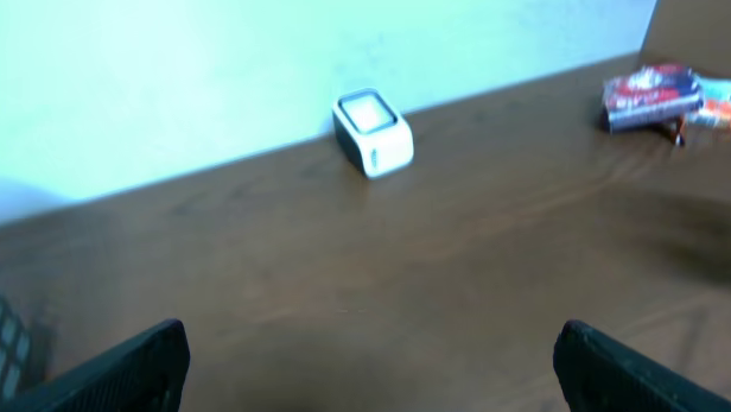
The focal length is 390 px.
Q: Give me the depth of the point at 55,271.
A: 471 millimeters, roughly.
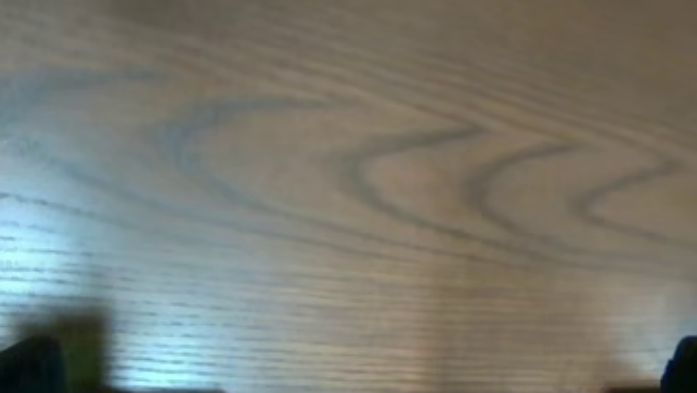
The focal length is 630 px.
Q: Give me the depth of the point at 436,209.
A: 426 millimeters, roughly.
